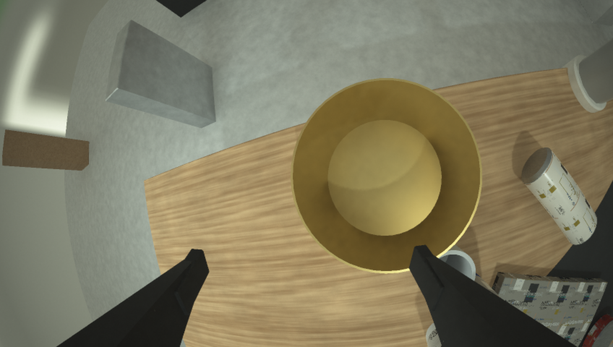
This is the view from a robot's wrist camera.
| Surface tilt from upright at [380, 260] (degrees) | 2 deg |
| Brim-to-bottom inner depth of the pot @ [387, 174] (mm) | 94 mm |
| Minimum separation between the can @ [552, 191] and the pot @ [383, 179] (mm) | 99 mm |
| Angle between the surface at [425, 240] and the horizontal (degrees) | 86 deg |
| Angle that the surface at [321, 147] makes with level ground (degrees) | 85 deg |
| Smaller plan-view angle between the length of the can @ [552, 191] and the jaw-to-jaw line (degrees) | 41 deg |
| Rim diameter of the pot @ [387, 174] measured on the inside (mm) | 148 mm |
